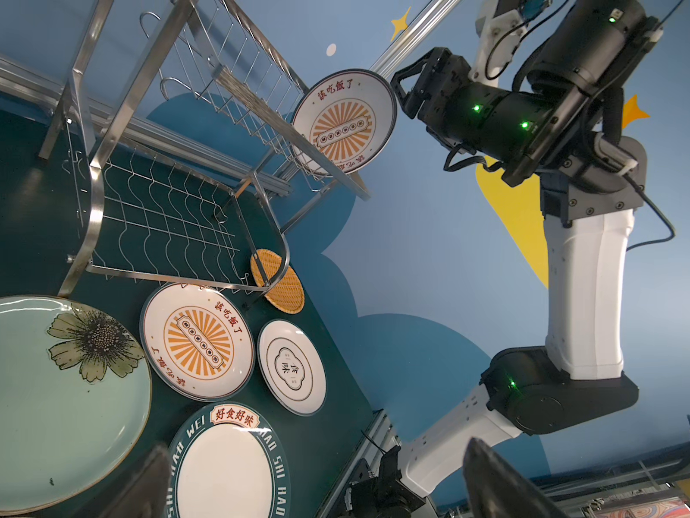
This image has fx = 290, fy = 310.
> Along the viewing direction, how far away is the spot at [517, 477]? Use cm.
Looks like 7.6 cm.
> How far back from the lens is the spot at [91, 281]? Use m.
Depth: 0.355 m.
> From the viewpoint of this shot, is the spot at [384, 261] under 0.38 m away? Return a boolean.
False
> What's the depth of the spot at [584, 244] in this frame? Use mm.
Its depth is about 322 mm.
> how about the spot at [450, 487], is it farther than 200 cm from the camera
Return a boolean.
False
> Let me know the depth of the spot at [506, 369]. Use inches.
It's roughly 15.7 in from the lens.
